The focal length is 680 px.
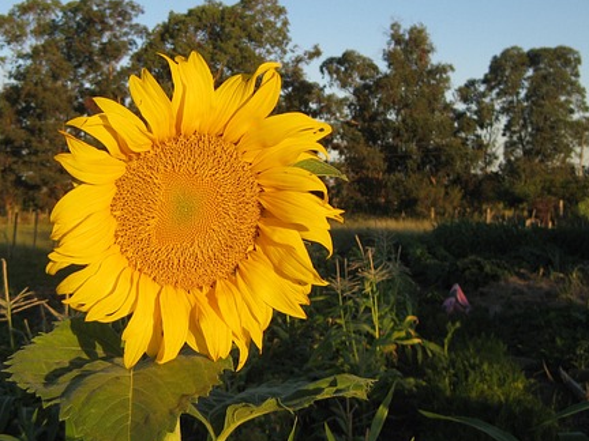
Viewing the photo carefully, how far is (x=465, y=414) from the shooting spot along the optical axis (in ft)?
13.1

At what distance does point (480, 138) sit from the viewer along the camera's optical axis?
3816 centimetres

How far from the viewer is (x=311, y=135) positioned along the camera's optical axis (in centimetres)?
110

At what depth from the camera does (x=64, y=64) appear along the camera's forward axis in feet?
95.5

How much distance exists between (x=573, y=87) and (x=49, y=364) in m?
51.2

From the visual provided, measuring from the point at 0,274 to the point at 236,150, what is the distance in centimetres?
1241

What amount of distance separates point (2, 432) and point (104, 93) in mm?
28931

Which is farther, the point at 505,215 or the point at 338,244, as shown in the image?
the point at 505,215

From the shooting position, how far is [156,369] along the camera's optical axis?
105 centimetres

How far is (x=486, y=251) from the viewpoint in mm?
11408

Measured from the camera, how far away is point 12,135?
30220 mm

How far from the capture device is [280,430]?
11.9 feet

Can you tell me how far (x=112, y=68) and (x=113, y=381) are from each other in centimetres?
3169

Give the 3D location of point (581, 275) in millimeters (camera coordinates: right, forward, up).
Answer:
(3641, 8933, -696)

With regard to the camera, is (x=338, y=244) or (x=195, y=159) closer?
(x=195, y=159)

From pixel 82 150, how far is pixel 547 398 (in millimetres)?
4352

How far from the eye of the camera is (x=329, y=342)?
4.33m

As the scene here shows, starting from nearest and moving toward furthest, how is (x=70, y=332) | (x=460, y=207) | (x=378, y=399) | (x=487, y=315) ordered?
1. (x=70, y=332)
2. (x=378, y=399)
3. (x=487, y=315)
4. (x=460, y=207)

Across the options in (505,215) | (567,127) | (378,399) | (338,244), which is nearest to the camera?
(378,399)

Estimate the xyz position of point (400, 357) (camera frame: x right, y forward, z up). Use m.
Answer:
(0.79, 5.20, -1.02)

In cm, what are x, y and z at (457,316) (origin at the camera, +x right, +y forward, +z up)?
(154, 659, -91)

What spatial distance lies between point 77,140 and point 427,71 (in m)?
37.5

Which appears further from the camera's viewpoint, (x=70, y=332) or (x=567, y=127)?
(x=567, y=127)
